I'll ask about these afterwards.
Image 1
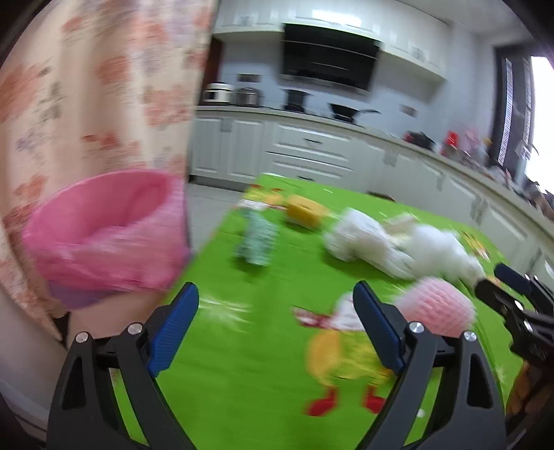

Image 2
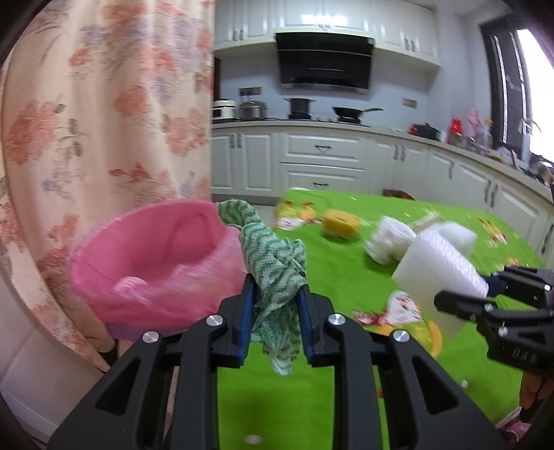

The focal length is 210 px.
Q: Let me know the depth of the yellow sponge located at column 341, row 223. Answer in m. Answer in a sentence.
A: The yellow sponge located at column 341, row 223 appears at a camera distance of 0.35 m.
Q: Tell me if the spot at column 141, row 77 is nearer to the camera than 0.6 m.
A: Yep
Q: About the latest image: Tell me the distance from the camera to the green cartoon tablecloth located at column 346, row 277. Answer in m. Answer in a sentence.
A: The green cartoon tablecloth located at column 346, row 277 has a depth from the camera of 0.28 m.
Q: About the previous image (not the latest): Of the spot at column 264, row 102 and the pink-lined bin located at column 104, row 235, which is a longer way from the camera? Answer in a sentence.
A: Depth comparison of the spot at column 264, row 102 and the pink-lined bin located at column 104, row 235: the farther is the spot at column 264, row 102.
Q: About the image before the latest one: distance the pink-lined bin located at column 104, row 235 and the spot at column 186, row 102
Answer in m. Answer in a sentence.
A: As the crow flies, the pink-lined bin located at column 104, row 235 to the spot at column 186, row 102 is 0.59 m.
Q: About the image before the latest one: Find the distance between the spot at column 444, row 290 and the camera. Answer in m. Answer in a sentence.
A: Seen from the camera, the spot at column 444, row 290 lies at a depth of 0.15 m.
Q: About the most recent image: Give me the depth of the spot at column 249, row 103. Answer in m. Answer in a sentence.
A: The estimated depth of the spot at column 249, row 103 from the camera is 1.78 m.
